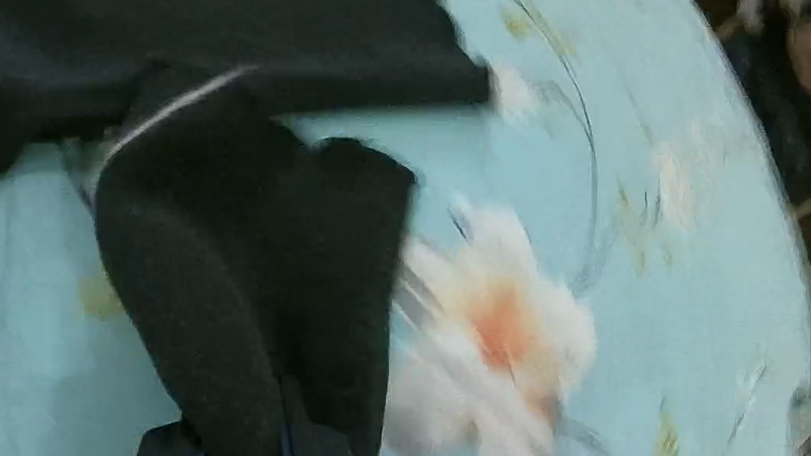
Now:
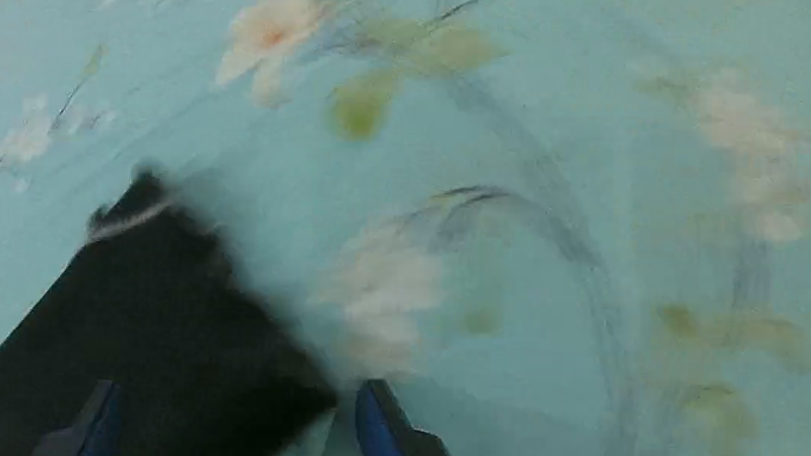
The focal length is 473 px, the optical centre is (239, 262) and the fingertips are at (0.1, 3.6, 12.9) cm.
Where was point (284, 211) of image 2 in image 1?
[476, 32]
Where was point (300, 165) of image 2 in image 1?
[485, 23]
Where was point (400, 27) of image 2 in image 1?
[542, 18]
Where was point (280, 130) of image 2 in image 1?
[477, 3]
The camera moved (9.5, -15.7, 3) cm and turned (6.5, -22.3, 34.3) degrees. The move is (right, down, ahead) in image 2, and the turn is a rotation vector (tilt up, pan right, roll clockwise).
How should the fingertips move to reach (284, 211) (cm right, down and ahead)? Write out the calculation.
Same point in image 1: (476, 32)
Lens distortion: too large to triangulate
Estimated depth: about 14.7 cm
Right of the camera = (x - centre x) * depth / focal length = (284 - 239) * 14.7 / 473 = 1.4 cm
Down from the camera = (y - centre y) * depth / focal length = (211 - 262) * 14.7 / 473 = -1.6 cm
From the fingertips = (right, down, depth) - fingertips = (1.4, -1.6, 14.7) - (0.1, 3.6, 12.9) = (1.3, -5.2, 1.8) cm
Would the fingertips close on that exact spot? no
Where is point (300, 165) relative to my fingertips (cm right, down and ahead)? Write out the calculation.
Same point in image 1: (485, 23)
Lens distortion: too large to triangulate
Estimated depth: about 15.1 cm
Right of the camera = (x - centre x) * depth / focal length = (300 - 239) * 15.1 / 473 = 1.9 cm
Down from the camera = (y - centre y) * depth / focal length = (165 - 262) * 15.1 / 473 = -3.1 cm
From the fingertips = (right, down, depth) - fingertips = (1.9, -3.1, 15.1) - (0.1, 3.6, 12.9) = (1.8, -6.7, 2.2) cm
Would the fingertips close on that exact spot? no
